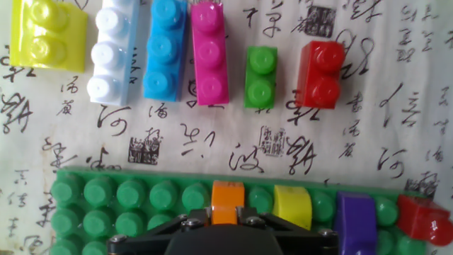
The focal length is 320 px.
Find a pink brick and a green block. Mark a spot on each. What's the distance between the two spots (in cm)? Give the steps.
Pink brick: at (208, 24), depth ≈ 28.2 cm
Green block: at (262, 55), depth ≈ 30.4 cm
Difference in the image plane ≈ 5.5 cm
Depth difference = 30.4 − 28.2 = 2.2 cm
Straight-line distance = √(difference in the image plane² + depth difference²) = √(5.5² + 2.2²) = 5.9 cm
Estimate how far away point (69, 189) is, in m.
0.306
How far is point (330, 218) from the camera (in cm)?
31.9
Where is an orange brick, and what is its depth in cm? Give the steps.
Location: (228, 191)
Edge pixels: (211, 202), (243, 202)
Size in pixels = 243 − 211 = 32 px
Real size ≈ 3.0 cm
Distance from the camera = focal length × real size / size in pixels = 320 × 3.0 / 32 = 30.0 cm
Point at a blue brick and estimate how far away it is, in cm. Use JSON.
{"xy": [167, 42], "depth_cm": 28.2}
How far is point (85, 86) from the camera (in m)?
0.339
